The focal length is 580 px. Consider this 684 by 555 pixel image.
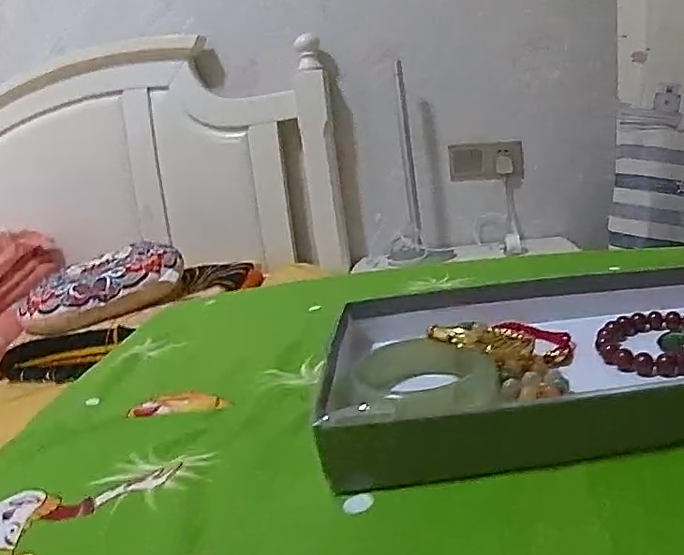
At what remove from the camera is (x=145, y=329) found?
536 mm

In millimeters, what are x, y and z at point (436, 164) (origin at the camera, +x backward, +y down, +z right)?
(-1337, -271, 211)

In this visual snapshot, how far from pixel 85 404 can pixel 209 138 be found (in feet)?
3.54

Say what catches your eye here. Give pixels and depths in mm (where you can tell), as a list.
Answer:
- dark red bead bracelet (659,344)
- pale green jade bangle (424,379)
- white headboard (129,167): 1400 mm

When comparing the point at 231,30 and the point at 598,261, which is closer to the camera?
the point at 598,261

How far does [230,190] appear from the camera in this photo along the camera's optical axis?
138.2 cm

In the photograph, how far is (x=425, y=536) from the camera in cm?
18.8

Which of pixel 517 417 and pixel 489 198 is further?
pixel 489 198

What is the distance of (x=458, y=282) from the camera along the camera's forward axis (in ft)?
1.66

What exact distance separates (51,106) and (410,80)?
0.94m

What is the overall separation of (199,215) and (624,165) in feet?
3.19

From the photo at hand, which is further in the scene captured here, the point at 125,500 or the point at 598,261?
the point at 598,261

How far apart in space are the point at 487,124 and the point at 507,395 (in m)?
1.14

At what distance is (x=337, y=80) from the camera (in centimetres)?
132.0

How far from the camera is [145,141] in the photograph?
54.29 inches

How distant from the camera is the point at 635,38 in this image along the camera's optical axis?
96.5 cm

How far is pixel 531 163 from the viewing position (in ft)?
4.28

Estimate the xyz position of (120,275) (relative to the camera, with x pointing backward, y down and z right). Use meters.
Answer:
(-1.044, -0.020, -0.420)
